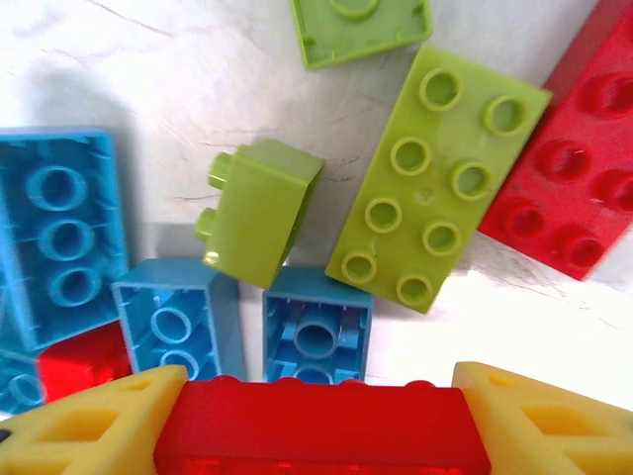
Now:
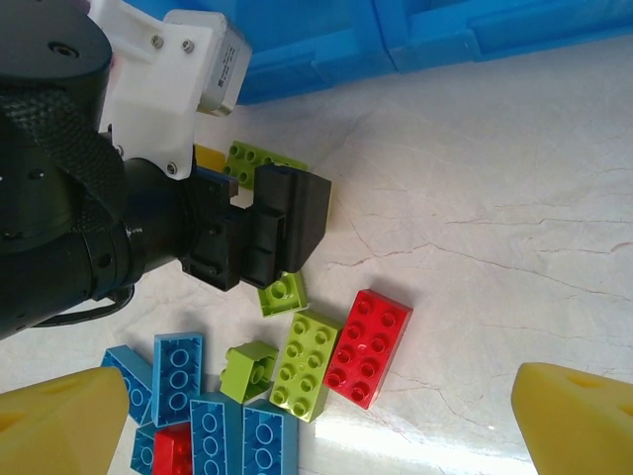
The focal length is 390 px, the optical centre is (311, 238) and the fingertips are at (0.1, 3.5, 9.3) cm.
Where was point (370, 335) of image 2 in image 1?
out of view
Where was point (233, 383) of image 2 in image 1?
[246, 241]
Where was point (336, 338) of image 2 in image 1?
[540, 121]
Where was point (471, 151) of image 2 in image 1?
out of view
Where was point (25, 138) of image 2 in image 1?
out of view
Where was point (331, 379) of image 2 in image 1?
[508, 222]
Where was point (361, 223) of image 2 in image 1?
out of view
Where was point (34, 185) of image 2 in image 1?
out of view
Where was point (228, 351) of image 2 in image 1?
[220, 164]
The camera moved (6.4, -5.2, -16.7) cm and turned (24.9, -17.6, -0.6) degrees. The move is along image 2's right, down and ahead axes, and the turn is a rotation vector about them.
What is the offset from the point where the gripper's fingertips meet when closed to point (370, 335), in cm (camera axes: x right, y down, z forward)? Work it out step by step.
Match in image 1: out of view, so can't triangulate
Estimated depth ≈ 22.9 cm
Right of the camera = (x − centre x) × depth ÷ focal length = (370 − 311) × 22.9 ÷ 390 = 3.5 cm
Down from the camera = (y − centre y) × depth ÷ focal length = (335 − 238) × 22.9 ÷ 390 = 5.7 cm
From the fingertips = (right, down, depth) − fingertips = (3.5, 5.7, 22.9) − (0.1, 3.5, 9.3) = (3.4, 2.2, 13.6) cm
Is that point where the fingertips would close? no
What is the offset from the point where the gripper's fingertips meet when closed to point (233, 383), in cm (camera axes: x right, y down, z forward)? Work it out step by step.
Match in image 1: (246, 241)
Lens distortion: small
Corrected for the turn = (246, 241) rotated by (-24.9, 17.6, 0.6) degrees = (367, 424)
Disparity in x = 367 − 233 = 134 px
Pixels from centre = 367 − 311 = 56 px
Depth = (focal length × move right − pixels from centre × move ahead) ÷ disparity = (390 × 6.4 − 56 × (-16.7)) ÷ 134 = (2496 − (-935.2)) ÷ 134 = 3431.2 ÷ 134 = 25.6 cm
Right of the camera = (x − centre x) × depth ÷ focal length = (233 − 311) × 25.6 ÷ 390 = -5.1 cm
Down from the camera = (y − centre y) × depth ÷ focal length = (383 − 238) × 25.6 ÷ 390 = 9.5 cm
From the fingertips = (right, down, depth) − fingertips = (-5.1, 9.5, 25.6) − (0.1, 3.5, 9.3) = (-5.2, 6.0, 16.3) cm
Is that point where the fingertips would close? no
